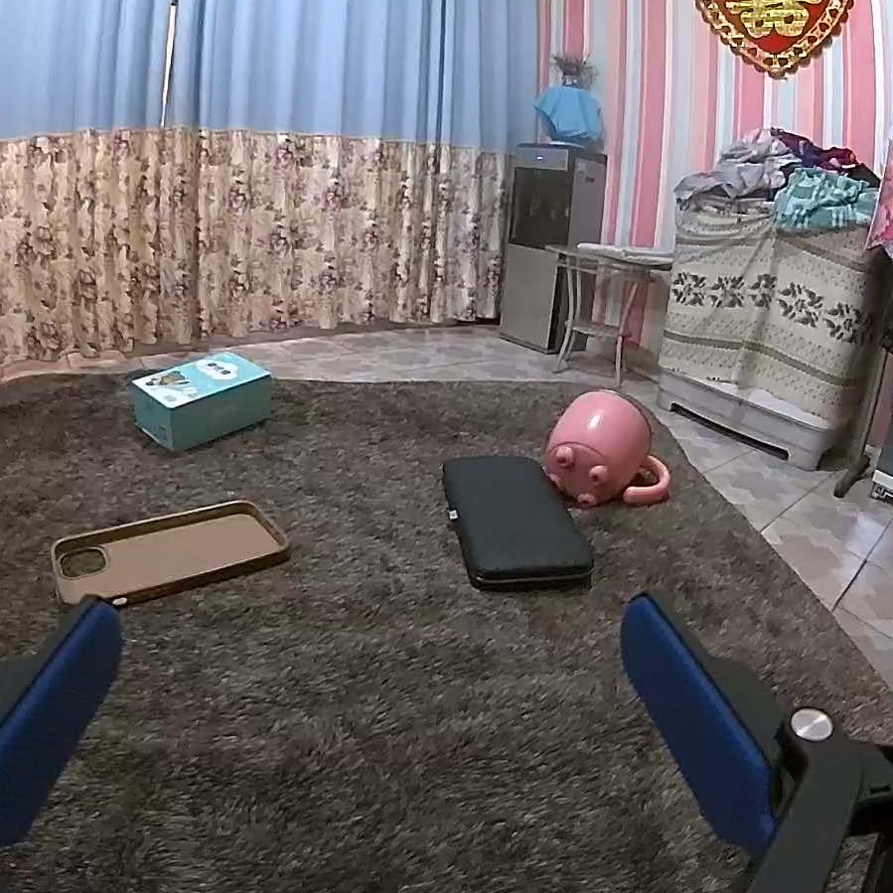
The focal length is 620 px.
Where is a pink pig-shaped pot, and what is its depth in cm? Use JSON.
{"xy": [600, 439], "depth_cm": 44.0}
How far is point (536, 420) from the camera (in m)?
0.582
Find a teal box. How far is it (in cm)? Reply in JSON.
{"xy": [192, 403], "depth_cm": 49.7}
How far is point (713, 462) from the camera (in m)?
1.786
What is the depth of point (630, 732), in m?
0.241
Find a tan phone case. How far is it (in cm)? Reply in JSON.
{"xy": [197, 546], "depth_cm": 38.4}
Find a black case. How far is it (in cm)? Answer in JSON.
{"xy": [517, 533], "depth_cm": 38.6}
